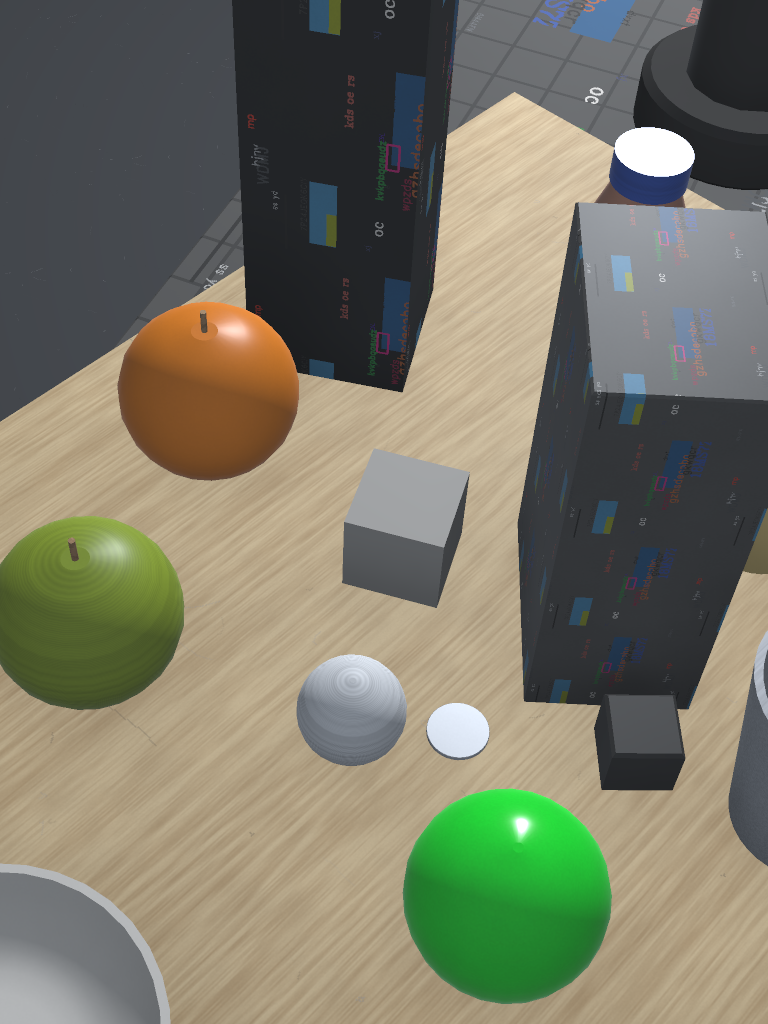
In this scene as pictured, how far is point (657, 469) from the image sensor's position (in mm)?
438

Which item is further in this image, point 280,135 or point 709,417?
point 280,135

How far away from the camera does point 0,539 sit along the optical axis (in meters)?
0.584

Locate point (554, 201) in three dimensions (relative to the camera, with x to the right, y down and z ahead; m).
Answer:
(0.087, -0.159, 0.735)

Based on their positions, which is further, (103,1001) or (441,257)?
(441,257)

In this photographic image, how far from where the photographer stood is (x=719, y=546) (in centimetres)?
46.7

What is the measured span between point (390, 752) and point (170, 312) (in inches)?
7.82

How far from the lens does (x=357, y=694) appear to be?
0.498m

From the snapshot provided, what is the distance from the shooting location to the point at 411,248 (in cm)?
57.9

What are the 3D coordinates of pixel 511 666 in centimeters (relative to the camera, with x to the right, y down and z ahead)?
(4.9, 6.0, 55.5)

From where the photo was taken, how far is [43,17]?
2.146 meters

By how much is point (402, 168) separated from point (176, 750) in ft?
0.774

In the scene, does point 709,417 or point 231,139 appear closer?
point 709,417

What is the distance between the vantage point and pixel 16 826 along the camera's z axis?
0.504 m

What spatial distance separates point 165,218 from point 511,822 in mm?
1539

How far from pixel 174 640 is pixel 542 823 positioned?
15.3cm

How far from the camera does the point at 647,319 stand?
43.4cm
